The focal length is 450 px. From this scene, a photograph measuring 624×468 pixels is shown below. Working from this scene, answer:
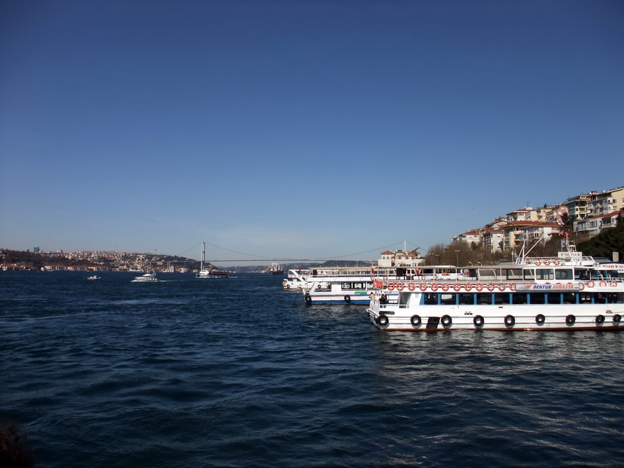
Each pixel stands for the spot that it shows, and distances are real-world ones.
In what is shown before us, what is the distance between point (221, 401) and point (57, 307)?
36.5m

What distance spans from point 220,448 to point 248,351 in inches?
461

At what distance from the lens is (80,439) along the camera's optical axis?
10.8m

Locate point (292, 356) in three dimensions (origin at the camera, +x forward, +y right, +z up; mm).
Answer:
(20469, -903, -5598)

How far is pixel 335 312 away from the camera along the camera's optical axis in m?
39.4

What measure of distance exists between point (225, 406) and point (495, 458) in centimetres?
729

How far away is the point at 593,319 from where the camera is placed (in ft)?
87.5

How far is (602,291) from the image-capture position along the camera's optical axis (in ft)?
88.1

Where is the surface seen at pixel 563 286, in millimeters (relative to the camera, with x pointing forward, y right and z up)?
(26688, 14978, -3133)

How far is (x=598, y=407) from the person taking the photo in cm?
1323

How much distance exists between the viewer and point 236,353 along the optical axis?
21.4m

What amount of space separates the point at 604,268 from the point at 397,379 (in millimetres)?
20871

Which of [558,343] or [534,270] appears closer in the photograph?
[558,343]

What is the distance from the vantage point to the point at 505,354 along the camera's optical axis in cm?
2041

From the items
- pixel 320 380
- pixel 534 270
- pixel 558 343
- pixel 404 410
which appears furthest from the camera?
pixel 534 270

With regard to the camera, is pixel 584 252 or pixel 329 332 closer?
pixel 329 332

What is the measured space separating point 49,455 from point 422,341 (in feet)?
59.6

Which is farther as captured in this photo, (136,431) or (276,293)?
(276,293)

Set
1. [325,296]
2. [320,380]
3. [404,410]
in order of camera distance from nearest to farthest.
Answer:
[404,410], [320,380], [325,296]

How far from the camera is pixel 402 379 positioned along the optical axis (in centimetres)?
1627

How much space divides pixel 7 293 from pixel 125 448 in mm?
63668

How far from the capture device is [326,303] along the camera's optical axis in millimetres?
46312

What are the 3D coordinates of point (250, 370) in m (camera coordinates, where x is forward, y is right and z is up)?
(17.62, -2.40, -5.37)
